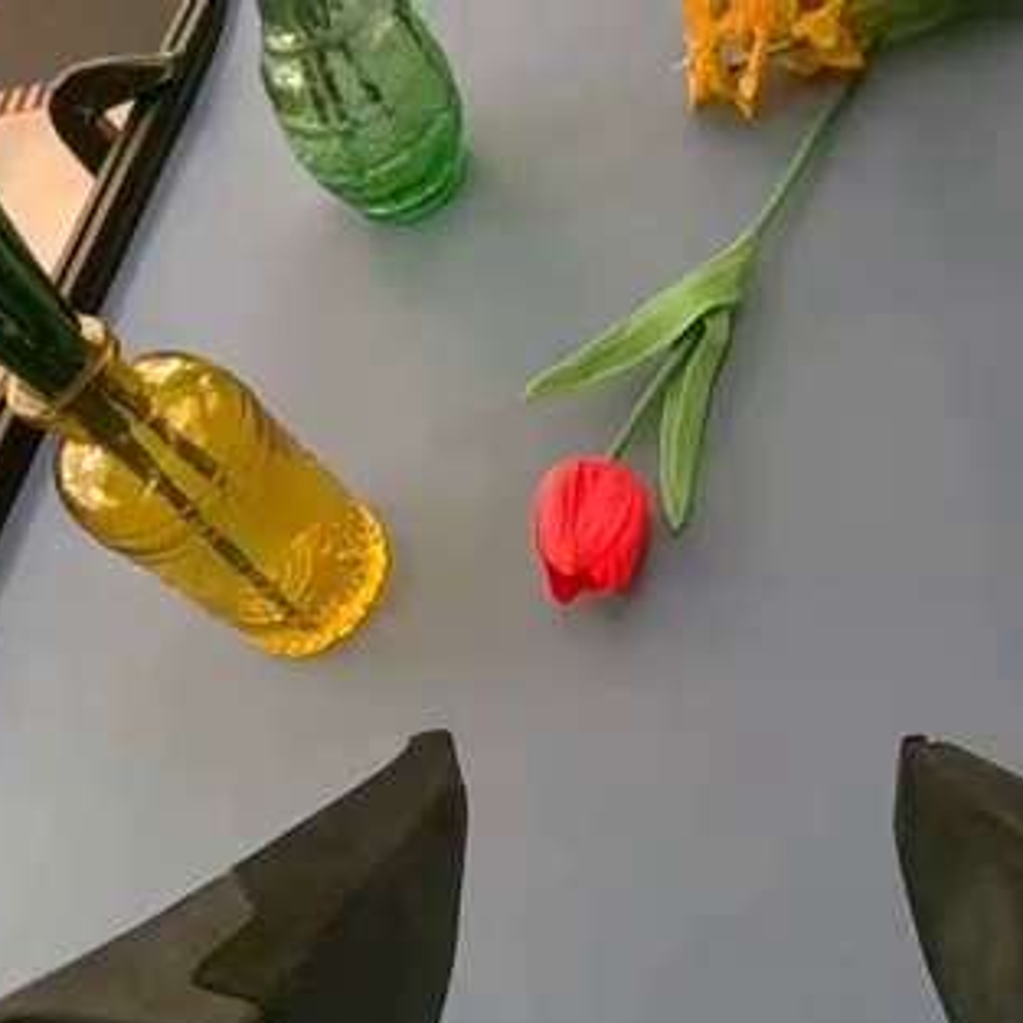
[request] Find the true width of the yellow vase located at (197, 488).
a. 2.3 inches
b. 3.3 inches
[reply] a
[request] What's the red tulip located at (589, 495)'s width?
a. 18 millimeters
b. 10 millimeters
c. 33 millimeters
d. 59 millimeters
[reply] c
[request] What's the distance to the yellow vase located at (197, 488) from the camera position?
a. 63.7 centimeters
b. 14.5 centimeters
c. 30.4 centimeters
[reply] c
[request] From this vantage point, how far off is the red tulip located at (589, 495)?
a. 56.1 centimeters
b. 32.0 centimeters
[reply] b
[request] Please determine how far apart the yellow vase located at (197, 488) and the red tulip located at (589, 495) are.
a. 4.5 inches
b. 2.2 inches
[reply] a
